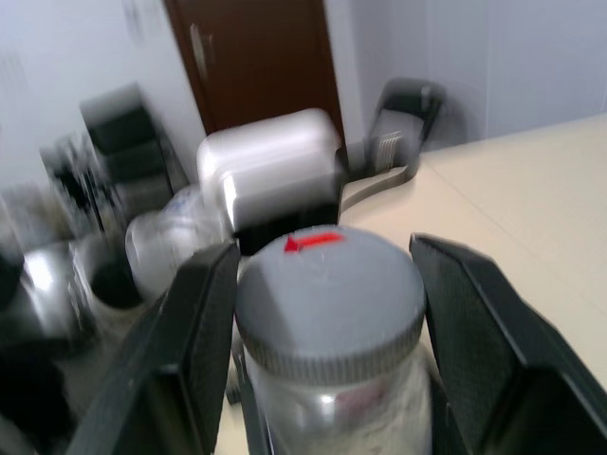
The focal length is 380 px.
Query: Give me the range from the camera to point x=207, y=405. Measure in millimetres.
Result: Approximately 66 mm
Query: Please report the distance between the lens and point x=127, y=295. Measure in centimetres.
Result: Approximately 25.2 cm
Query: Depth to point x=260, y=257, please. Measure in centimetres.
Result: Approximately 9.9 cm
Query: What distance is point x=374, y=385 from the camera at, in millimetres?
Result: Approximately 78 mm
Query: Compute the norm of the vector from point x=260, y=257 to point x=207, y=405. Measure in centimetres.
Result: Approximately 4.1 cm
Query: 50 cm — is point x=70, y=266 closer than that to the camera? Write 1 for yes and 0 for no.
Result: 1
